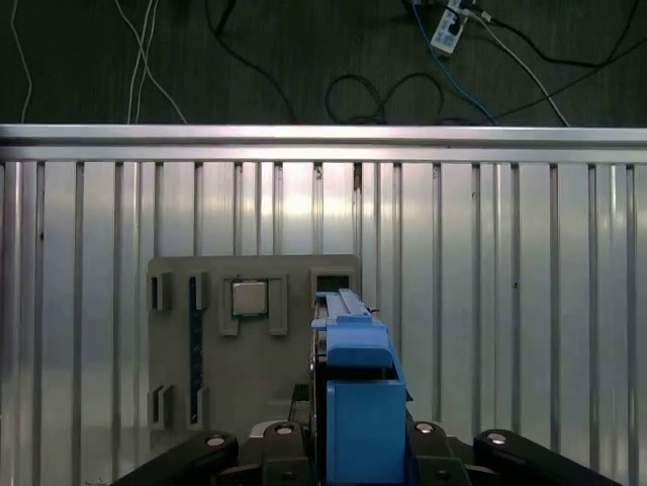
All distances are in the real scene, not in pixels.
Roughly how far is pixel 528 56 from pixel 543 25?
11.2 centimetres

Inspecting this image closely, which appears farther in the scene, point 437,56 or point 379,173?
point 437,56

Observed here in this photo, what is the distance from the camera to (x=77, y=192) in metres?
0.404

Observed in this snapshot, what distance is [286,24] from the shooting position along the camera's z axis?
1.253 metres

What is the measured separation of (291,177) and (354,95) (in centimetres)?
95.0

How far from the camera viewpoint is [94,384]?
39.8cm

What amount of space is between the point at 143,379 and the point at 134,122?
1.077m

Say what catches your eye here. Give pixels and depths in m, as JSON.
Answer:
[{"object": "grey parts tray", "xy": [253, 334], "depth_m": 0.390}]

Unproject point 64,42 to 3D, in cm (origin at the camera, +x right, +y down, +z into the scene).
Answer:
(-81.3, -65.0, 125.6)

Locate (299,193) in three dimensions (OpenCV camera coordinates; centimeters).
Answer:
(-2.1, -5.4, 40.4)

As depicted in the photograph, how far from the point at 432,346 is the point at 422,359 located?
1.7cm

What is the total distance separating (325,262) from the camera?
0.393 m

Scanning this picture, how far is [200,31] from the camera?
1.253 m

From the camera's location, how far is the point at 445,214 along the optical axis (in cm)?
40.5

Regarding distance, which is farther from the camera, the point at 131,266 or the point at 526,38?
the point at 526,38

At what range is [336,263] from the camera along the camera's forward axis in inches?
15.47

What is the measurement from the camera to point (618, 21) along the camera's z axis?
128.4cm

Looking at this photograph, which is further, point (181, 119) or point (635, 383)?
point (181, 119)
